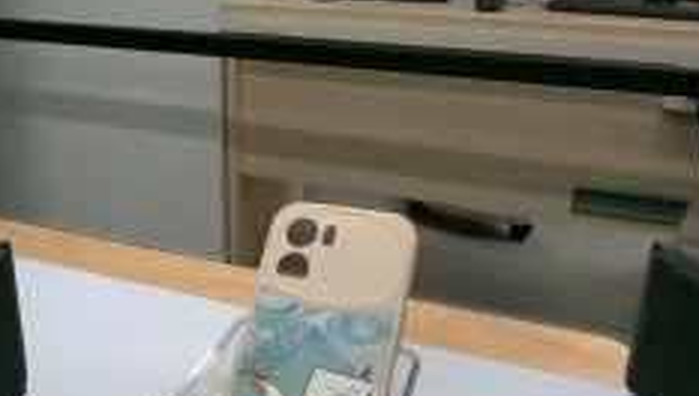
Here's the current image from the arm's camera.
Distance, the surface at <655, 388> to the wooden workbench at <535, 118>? 4.6 ft
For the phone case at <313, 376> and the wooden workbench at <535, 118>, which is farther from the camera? the wooden workbench
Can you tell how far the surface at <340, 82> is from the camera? 4.9 ft
